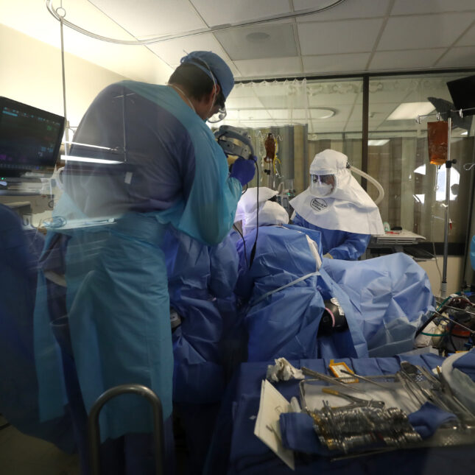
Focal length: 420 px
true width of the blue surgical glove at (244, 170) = 0.10 metres.
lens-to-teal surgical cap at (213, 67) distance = 1.68 metres.
